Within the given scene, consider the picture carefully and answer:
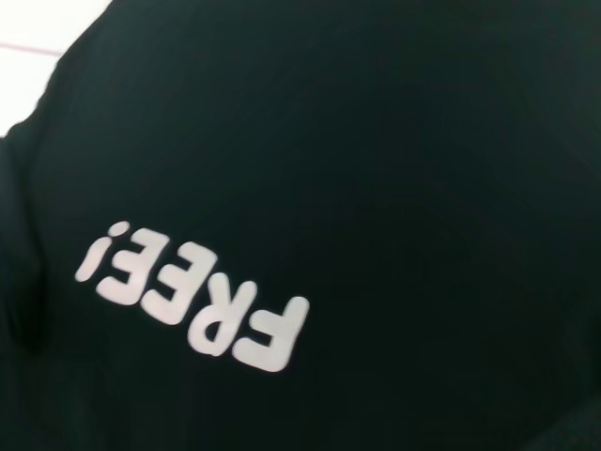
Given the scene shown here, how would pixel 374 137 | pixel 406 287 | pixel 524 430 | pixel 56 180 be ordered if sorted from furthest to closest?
pixel 56 180 > pixel 374 137 > pixel 406 287 > pixel 524 430

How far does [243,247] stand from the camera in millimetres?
368

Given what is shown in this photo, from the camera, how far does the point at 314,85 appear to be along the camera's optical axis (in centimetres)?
42.7

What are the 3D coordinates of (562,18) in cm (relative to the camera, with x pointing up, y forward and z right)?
(13.9, 38.4, 17.1)

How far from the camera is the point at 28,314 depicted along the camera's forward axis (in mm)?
391

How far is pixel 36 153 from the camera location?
0.479 meters

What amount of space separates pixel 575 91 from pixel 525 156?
55 millimetres

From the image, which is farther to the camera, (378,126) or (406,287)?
(378,126)

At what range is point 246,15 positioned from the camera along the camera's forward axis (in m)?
0.496

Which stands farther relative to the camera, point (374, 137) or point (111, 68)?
point (111, 68)

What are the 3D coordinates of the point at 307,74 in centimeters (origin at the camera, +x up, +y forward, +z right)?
(11.6, 43.4, 0.1)

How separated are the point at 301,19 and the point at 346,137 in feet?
0.458

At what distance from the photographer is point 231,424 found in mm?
308

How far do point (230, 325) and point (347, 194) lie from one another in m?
0.110

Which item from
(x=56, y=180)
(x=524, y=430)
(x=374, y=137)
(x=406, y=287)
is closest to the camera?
(x=524, y=430)

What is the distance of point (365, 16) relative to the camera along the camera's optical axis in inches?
17.62

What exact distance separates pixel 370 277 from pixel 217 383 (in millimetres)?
106

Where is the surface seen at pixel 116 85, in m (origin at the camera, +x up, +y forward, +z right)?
(0.123, 0.499, -0.165)

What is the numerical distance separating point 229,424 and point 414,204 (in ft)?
0.541

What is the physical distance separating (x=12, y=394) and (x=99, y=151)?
7.61 inches

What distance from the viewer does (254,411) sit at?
0.308 m

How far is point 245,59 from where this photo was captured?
0.466m

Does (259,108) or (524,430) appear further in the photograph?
(259,108)
